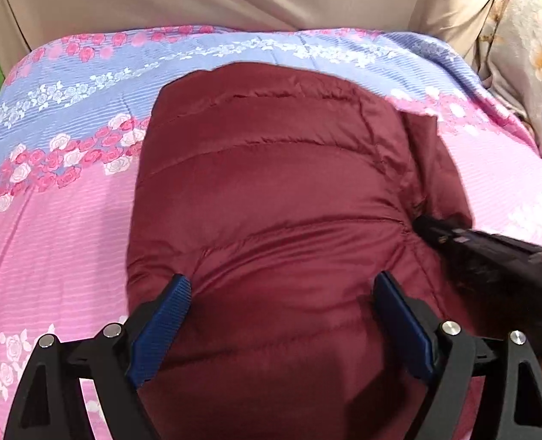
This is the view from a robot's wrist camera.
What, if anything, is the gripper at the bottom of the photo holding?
Its fingers are open over the dark red quilted fabric, and it doesn't clearly have a grip on anything.
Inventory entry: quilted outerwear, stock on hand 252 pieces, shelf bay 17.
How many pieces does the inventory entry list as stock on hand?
252 pieces
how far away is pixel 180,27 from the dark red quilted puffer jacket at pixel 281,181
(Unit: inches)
20.2 in.
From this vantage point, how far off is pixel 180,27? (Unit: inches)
16.7 in.
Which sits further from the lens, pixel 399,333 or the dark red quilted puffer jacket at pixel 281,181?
The dark red quilted puffer jacket at pixel 281,181.
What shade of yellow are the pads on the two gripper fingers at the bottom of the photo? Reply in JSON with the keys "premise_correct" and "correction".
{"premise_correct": false, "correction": "The pads are blue, not yellow."}
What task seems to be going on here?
Handling or folding a garment
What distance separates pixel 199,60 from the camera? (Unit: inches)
15.0 in.
